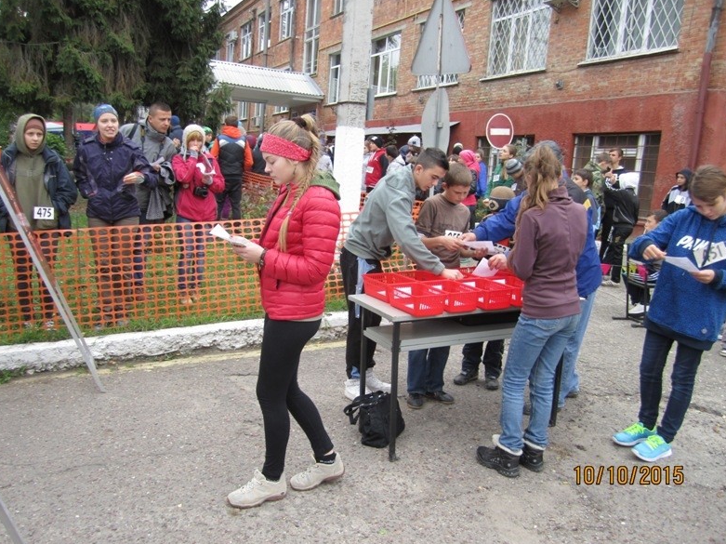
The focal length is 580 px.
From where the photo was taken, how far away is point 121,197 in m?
5.41

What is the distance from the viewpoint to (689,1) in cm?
1167

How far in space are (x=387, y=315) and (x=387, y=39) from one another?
67.1ft

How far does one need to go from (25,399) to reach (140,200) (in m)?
2.51

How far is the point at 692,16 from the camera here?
458 inches

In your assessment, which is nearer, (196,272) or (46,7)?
(196,272)

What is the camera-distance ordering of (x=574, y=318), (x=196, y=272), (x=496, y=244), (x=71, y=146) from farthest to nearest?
(x=71, y=146), (x=196, y=272), (x=496, y=244), (x=574, y=318)

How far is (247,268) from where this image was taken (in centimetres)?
600

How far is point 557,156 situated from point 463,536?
2.10m

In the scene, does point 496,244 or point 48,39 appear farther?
point 48,39

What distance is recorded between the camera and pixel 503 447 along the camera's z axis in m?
3.46

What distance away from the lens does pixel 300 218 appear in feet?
8.92

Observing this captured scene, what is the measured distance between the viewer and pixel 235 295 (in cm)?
582

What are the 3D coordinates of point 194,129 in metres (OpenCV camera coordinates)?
(-1.78, -1.51, 6.16)

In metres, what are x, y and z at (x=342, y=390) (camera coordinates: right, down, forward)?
(-0.16, 0.93, 4.60)

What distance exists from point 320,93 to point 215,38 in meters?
14.0

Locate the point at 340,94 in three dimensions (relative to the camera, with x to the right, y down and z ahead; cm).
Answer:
(-25, -197, 645)

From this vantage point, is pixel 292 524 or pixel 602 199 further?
pixel 602 199

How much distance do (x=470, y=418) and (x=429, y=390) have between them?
16.1 inches

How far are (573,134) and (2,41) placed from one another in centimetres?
1244

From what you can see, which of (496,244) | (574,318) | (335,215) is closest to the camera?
(335,215)

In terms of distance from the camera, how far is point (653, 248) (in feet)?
11.3

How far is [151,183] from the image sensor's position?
5664 mm
